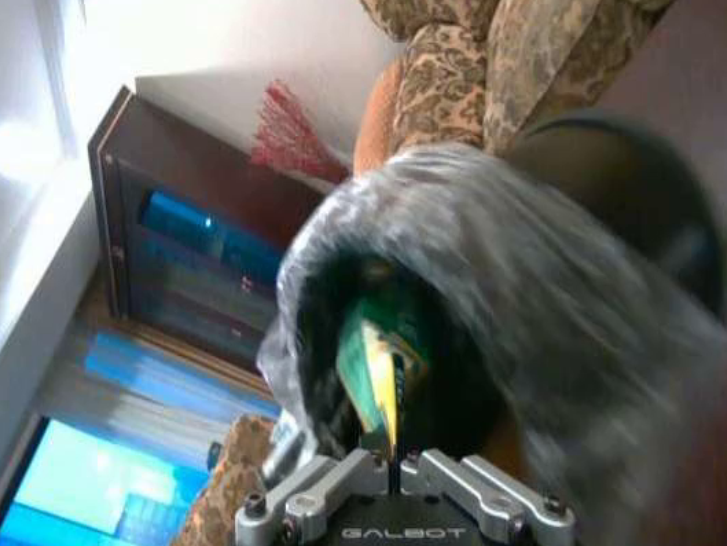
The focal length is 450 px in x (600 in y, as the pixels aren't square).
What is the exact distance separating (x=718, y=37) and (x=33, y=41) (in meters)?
3.261

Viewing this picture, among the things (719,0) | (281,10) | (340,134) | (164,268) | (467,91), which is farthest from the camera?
(164,268)

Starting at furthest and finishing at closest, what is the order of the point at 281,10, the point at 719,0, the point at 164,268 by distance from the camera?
the point at 164,268 > the point at 281,10 > the point at 719,0

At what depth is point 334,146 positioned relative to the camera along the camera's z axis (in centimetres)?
285.6

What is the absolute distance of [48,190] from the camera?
317.2 centimetres

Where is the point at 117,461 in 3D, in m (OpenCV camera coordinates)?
(-1.965, 1.129, 3.491)

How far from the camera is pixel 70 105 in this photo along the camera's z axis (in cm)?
311.3

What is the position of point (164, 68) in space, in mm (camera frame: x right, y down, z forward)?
(-1225, -941, 2766)

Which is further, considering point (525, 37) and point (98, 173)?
point (98, 173)

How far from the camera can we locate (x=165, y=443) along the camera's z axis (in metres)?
3.652

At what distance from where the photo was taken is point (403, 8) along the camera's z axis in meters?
1.880

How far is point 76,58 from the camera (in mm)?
2855

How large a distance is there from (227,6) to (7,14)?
1.157 metres

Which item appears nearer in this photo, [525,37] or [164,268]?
[525,37]

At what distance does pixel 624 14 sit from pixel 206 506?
1.971 meters

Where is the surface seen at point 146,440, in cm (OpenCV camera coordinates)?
(-179.1, 103.8, 361.5)

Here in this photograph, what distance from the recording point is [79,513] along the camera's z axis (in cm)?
328.2

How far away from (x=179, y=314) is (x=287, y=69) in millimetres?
1921

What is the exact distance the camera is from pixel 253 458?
202.5 centimetres

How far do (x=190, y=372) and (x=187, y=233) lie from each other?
1.300 meters

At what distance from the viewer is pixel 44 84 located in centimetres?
286.1

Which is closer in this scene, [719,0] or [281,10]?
[719,0]

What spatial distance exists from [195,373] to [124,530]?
1057 millimetres
